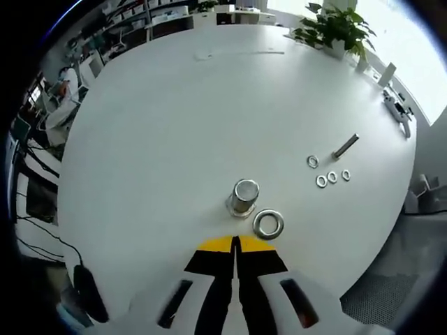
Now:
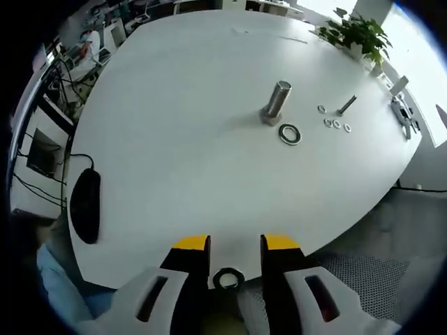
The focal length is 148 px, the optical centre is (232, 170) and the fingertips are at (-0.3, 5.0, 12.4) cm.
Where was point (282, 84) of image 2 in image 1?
[240, 193]
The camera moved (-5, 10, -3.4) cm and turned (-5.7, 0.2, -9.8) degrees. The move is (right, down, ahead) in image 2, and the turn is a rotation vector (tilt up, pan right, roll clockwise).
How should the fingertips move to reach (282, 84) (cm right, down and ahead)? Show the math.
Match in image 1: (240, 193)
Lens distortion: too large to triangulate
Estimated depth ≈ 13.7 cm
Right of the camera ≈ 5.5 cm
Down from the camera ≈ -9.6 cm
From the fingertips = (right, down, depth) - fingertips = (5.5, -9.6, 13.7) - (-0.3, 5.0, 12.4) = (5.8, -14.6, 1.3) cm
Between the fingers? no
